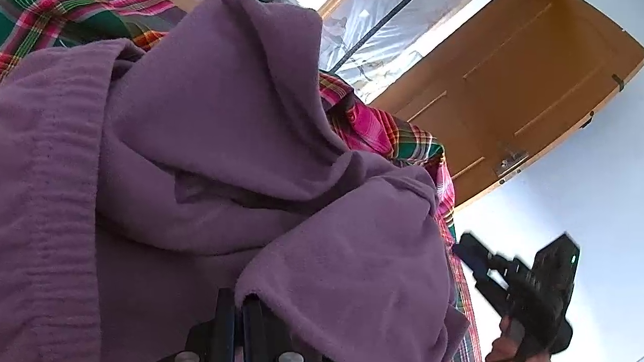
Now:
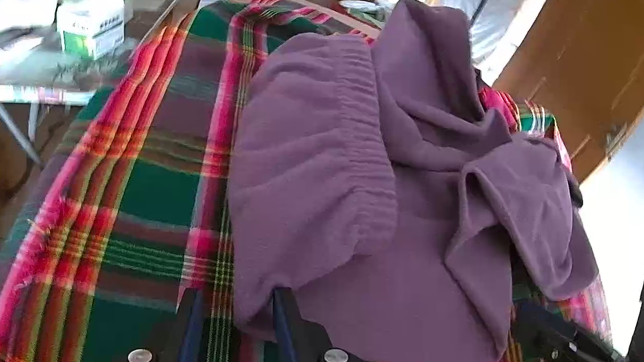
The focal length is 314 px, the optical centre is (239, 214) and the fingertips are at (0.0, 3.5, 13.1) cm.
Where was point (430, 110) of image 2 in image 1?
[222, 158]
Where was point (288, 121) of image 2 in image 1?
out of view
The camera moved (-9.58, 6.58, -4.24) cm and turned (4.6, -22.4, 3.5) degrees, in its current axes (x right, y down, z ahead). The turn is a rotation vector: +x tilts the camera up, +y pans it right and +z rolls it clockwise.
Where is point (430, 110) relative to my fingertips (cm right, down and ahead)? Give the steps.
Same point in image 1: (222, 158)
Lens distortion: too large to triangulate
Depth ≈ 20.8 cm
Right of the camera ≈ 15.3 cm
Down from the camera ≈ -8.4 cm
From the fingertips = (right, down, depth) - fingertips = (15.3, -8.4, 20.8) - (0.0, 3.5, 13.1) = (15.3, -11.9, 7.7) cm
Between the fingers? no
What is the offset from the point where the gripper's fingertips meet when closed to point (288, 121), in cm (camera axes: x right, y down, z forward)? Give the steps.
Same point in image 1: out of view, so can't triangulate
Depth ≈ 16.2 cm
Right of the camera ≈ 2.7 cm
Down from the camera ≈ -5.0 cm
From the fingertips = (right, down, depth) - fingertips = (2.7, -5.0, 16.2) - (0.0, 3.5, 13.1) = (2.7, -8.5, 3.1) cm
Between the fingers? no
